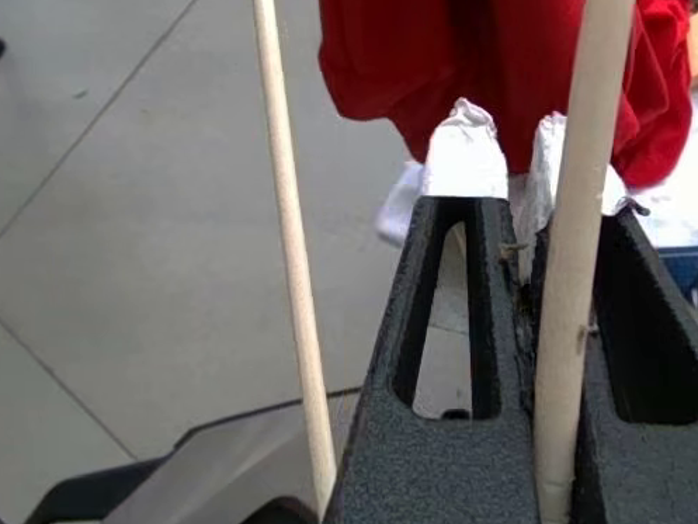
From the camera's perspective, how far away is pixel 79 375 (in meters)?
1.05

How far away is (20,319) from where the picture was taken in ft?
3.62

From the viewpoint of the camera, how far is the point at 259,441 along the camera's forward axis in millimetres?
687

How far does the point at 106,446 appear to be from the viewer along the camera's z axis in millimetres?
1022

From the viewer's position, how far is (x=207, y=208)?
41.63 inches

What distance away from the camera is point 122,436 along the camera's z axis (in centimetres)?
101.8

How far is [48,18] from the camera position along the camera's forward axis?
121.5 centimetres

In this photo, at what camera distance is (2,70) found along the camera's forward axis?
1.22m

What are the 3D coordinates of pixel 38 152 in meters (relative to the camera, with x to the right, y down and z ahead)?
(-0.382, -0.139, 1.160)

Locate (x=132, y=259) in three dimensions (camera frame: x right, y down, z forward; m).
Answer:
(-0.244, -0.006, 1.072)

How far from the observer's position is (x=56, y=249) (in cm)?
111.1

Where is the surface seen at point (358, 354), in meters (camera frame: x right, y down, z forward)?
(0.013, 0.094, 0.957)
